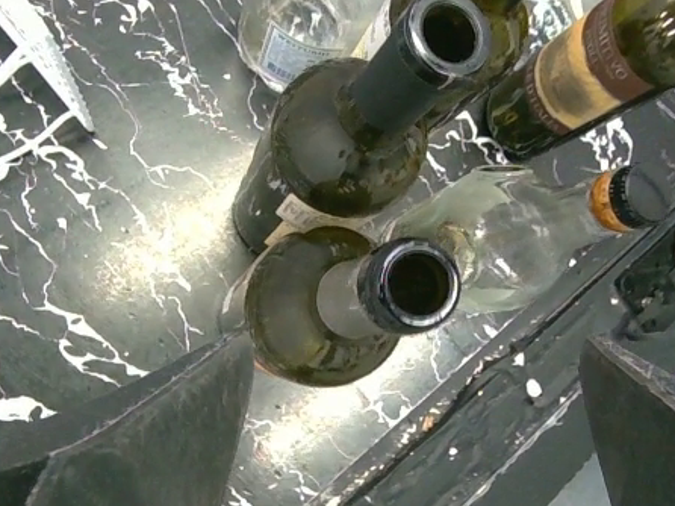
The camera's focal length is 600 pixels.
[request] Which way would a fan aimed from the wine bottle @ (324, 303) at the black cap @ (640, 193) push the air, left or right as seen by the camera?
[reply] Right
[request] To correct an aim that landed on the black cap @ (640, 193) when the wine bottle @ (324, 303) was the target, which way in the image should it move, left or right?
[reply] Left
